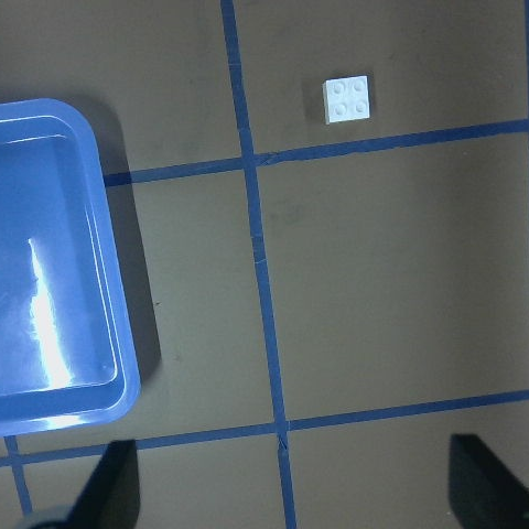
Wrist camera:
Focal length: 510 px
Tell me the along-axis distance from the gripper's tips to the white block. 25.2 centimetres in the pointing direction.
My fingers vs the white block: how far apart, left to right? Maybe 6.0 centimetres to the right.
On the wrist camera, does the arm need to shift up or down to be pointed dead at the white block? Nudge it up.
